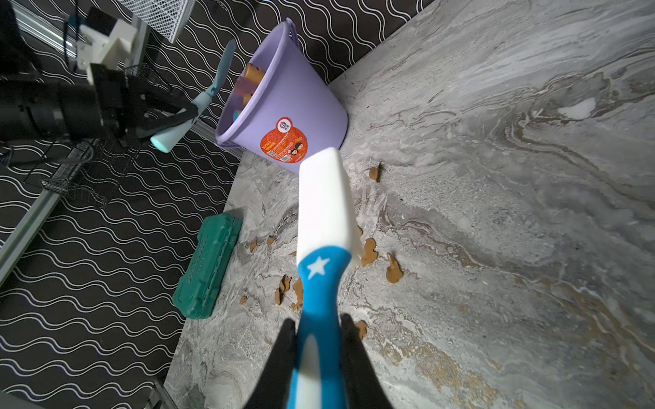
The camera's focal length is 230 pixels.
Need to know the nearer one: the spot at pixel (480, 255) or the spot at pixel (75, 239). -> the spot at pixel (480, 255)
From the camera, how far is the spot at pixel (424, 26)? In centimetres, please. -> 39 cm
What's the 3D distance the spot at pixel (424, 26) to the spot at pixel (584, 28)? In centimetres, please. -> 23 cm
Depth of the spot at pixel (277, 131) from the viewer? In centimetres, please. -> 36 cm
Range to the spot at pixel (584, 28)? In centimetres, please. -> 22 cm
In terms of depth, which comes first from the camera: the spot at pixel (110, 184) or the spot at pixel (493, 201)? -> the spot at pixel (493, 201)
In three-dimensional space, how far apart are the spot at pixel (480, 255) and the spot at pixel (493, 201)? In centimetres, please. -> 5 cm
